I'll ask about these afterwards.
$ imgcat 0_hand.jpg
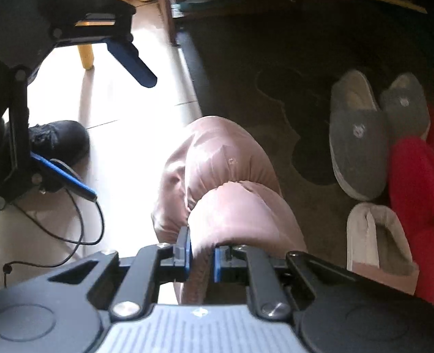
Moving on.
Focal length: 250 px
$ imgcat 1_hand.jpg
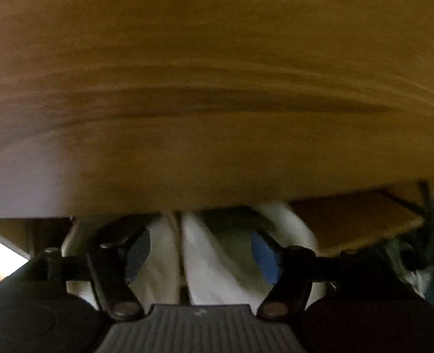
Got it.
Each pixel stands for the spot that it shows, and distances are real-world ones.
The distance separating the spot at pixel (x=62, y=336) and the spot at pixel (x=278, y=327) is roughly 5 cm.
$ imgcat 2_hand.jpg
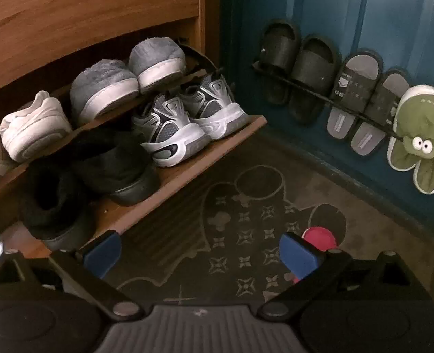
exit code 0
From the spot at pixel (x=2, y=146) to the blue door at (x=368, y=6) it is 79 cm.
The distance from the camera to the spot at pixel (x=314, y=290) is 7 cm.
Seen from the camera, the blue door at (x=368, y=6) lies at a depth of 42 cm.
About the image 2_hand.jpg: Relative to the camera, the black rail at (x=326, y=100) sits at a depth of 60 cm.
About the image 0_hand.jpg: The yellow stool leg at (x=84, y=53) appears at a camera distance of 48 cm.
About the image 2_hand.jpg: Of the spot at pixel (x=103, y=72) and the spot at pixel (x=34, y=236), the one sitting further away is the spot at pixel (x=103, y=72).
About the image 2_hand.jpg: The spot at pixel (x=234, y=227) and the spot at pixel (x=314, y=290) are 51 cm apart.
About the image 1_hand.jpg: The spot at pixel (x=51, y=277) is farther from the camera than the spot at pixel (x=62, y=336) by 2 cm.
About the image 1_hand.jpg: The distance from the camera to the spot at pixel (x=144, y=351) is 4 cm.
